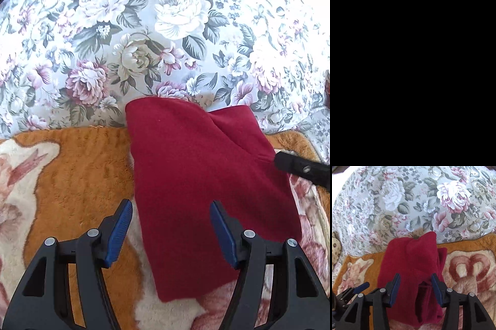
- Is the distance from the camera to the floral bedspread at pixel (96, 63) smaller than the distance from the camera to the dark red fleece garment at pixel (198, 178)?
- No.
- So how far away from us is pixel (229, 293) in this picture? Roughly is fine. Say it as you would aloud.
- Twelve centimetres.
- How far does the camera sit from the plush orange blanket at pixel (76, 165)? Roughly is fine. Say it as you would aloud.
- Twenty-one centimetres.
- Work out how far pixel (236, 145) is from the camera's viewpoint. Roughly is fine. Say it as you would aloud.
- Eighteen centimetres.
- Depth to pixel (219, 44), please. Roughly is fine. Say it as you would aloud.
- Twenty-two centimetres.
- what depth is pixel (184, 229) at
Roughly is fine. Say it as you would aloud.
- Thirteen centimetres.
- Out of pixel (79, 188) and pixel (94, 162), which one is the farther away?
- Pixel (94, 162).
